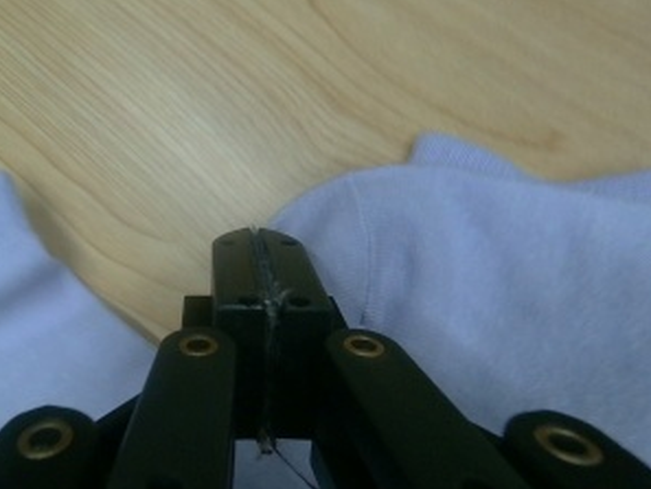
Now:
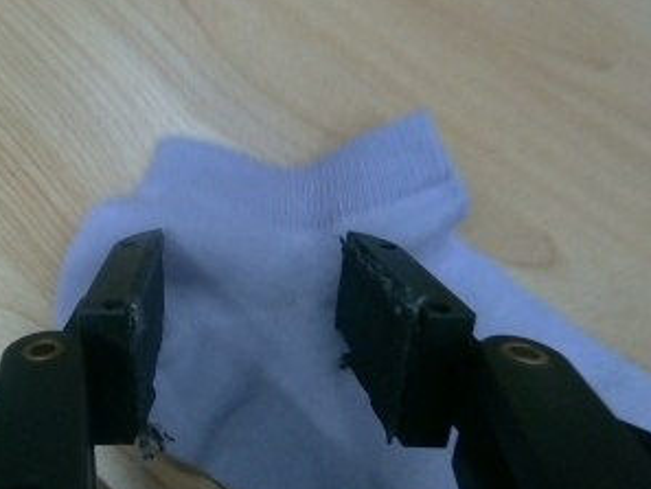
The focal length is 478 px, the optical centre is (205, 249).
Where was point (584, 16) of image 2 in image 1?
out of view
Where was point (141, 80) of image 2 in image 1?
[282, 78]
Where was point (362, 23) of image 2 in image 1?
[486, 18]
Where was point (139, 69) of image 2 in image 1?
[279, 68]
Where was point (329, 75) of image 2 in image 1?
[460, 69]
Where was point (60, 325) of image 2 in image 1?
hidden
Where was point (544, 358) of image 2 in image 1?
on the gripper
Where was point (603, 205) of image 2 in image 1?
out of view
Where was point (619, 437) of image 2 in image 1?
on the gripper
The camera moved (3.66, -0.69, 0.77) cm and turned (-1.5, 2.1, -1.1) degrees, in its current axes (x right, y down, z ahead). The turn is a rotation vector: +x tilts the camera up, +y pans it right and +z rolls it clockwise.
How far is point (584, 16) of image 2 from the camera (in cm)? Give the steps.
In image 1: out of view, so can't triangulate
Depth by eye ≈ 14.4 cm
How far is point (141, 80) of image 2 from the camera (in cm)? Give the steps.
In image 1: (282, 78)
Lens distortion: small
Corrected for the turn = (282, 78) rotated by (1.5, -2.1, 1.1) degrees = (268, 66)
Disparity in x = 268 − 141 = 127 px
Pixels from centre = 268 − 205 = 63 px
Depth = (focal length × move right − pixels from centre × move ahead) ÷ disparity = (478 × 3.66 − 63 × 0.77) ÷ 127 = (1749.48 − 48.51) ÷ 127 = 1700.97 ÷ 127 = 13.4 cm
